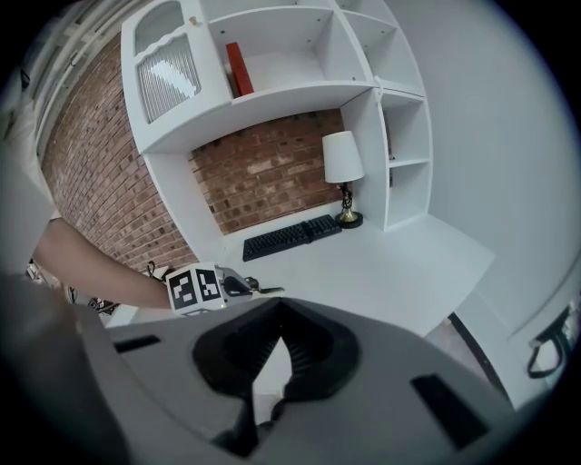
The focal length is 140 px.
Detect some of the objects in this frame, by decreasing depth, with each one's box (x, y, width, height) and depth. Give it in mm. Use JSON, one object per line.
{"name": "black keyboard", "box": [243, 215, 99, 47], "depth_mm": 581}
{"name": "table lamp", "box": [322, 131, 42, 98], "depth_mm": 434}

